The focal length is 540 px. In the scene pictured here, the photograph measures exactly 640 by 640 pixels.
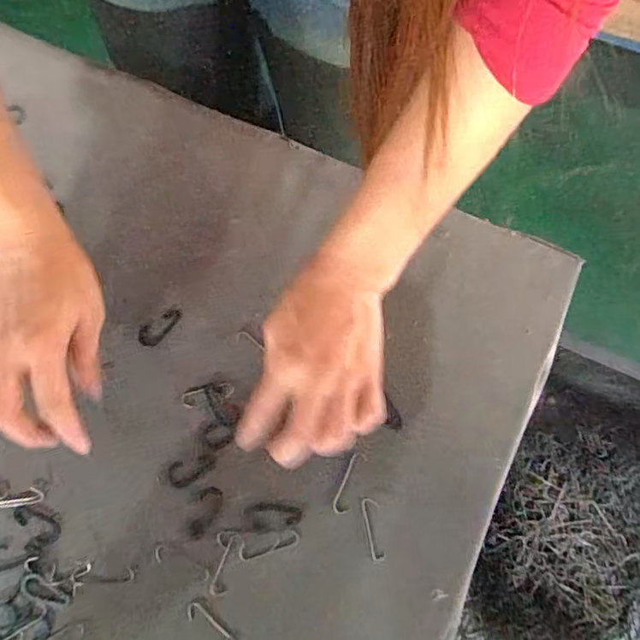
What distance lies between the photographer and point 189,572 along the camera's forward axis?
14.79 inches

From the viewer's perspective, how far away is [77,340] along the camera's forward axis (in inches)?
13.70

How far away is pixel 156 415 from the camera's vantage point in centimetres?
40.2

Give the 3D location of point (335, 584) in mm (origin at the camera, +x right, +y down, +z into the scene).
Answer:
(11, 182, 370)

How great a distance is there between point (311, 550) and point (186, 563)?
0.290 feet

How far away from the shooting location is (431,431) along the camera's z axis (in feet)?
1.29

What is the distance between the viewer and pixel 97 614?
0.37 meters

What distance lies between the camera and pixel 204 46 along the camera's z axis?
0.57 m

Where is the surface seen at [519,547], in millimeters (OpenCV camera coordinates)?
(176, 200, 472)

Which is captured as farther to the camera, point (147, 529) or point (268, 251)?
point (268, 251)

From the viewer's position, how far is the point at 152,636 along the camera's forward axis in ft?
1.20

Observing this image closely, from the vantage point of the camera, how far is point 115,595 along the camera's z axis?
1.228 feet

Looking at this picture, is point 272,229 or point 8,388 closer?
point 8,388

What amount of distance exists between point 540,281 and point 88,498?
372 mm

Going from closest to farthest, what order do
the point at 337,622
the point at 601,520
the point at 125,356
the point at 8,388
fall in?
the point at 8,388 → the point at 337,622 → the point at 125,356 → the point at 601,520

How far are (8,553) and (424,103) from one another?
1.313 ft

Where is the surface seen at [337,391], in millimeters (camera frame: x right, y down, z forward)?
(11, 44, 328)

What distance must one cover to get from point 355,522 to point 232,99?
0.46 metres

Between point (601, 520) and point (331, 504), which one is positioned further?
point (601, 520)

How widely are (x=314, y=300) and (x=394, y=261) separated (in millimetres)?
54

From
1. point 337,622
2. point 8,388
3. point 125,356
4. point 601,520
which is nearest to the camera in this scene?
point 8,388

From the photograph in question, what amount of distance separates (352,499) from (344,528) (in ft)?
0.07

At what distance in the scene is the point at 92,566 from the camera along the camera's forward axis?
1.236ft
